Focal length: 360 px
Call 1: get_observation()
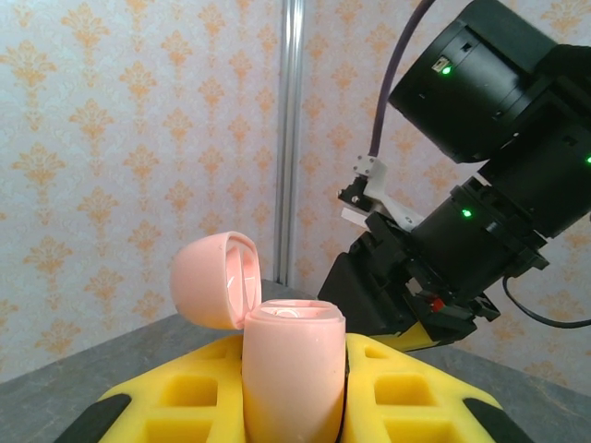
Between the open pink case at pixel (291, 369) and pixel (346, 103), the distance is 73.7 centimeters.
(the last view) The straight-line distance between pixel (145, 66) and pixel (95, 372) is 45.9 centimeters.
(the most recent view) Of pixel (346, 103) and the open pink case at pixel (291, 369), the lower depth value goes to the open pink case at pixel (291, 369).
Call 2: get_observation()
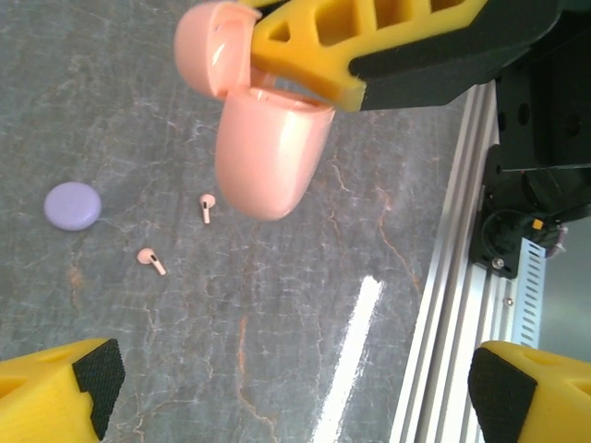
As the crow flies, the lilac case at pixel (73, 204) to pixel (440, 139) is 47.6 centimeters.
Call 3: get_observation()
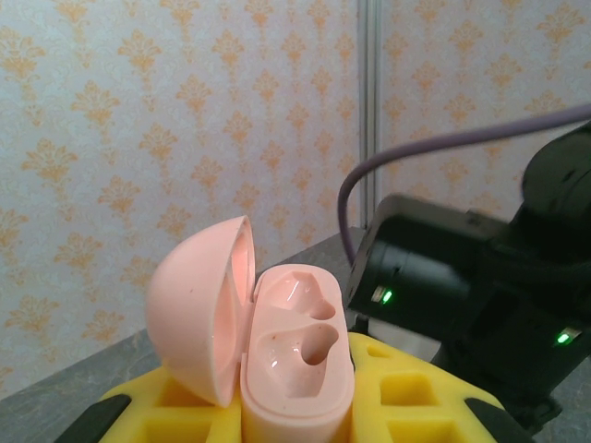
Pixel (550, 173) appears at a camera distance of 17.7 centimeters.
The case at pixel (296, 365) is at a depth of 6.8 centimeters.
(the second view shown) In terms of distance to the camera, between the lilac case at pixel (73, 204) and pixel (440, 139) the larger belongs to pixel (440, 139).
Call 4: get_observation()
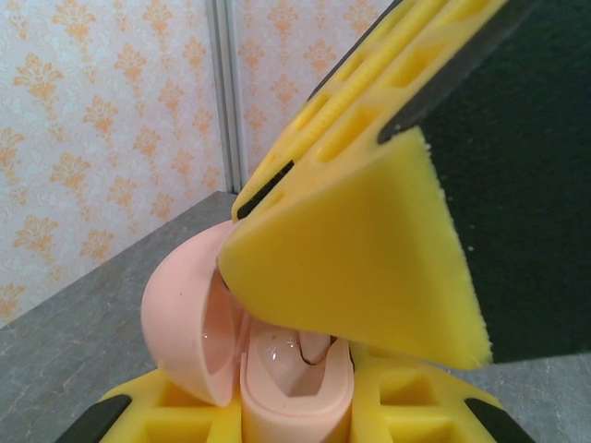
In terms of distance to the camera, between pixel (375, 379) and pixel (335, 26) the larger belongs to pixel (335, 26).
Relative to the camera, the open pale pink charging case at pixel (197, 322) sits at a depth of 5.3 centimeters.
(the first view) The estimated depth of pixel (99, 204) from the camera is 54.1 centimeters.
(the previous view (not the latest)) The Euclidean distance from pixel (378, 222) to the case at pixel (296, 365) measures 12.8 centimeters.
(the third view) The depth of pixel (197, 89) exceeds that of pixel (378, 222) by 37.4 centimeters.
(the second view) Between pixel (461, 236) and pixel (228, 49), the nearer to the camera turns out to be pixel (228, 49).
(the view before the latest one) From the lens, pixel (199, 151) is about 58.6 centimeters away.
